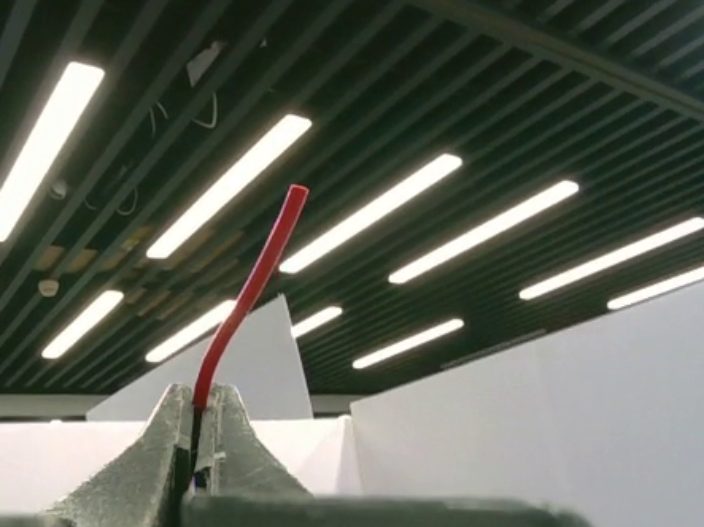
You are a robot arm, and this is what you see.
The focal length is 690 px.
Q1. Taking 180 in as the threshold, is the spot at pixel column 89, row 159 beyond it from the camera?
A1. Nope

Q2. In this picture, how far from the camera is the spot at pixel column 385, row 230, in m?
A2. It's about 3.437 m away.

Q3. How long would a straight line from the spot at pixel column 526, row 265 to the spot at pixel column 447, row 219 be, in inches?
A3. roughly 33.1 in

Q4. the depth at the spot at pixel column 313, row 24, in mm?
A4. Roughly 1945 mm from the viewpoint.

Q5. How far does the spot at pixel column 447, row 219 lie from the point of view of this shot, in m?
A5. 3.439 m or so.

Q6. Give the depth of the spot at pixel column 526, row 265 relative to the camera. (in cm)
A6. Roughly 406.5 cm from the viewpoint.

